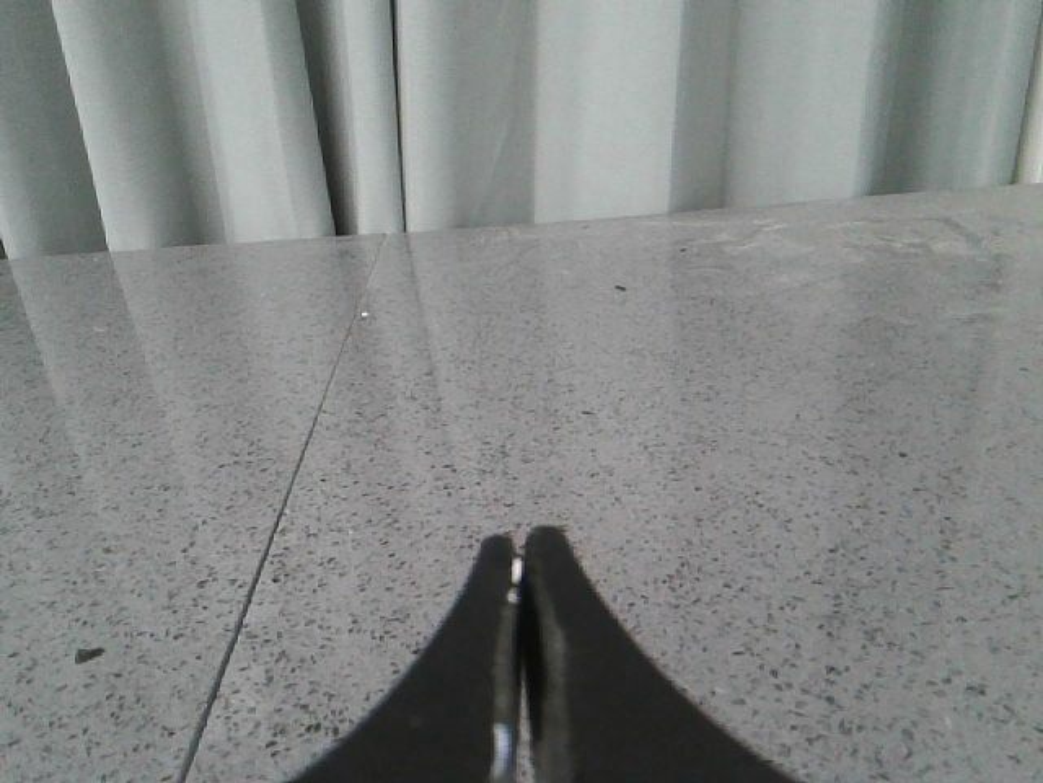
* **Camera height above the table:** 16.4 cm
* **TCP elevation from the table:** 8.7 cm
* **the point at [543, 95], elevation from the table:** 10.1 cm
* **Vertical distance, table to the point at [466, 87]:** 11.2 cm
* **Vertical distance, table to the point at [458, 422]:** 0.0 cm
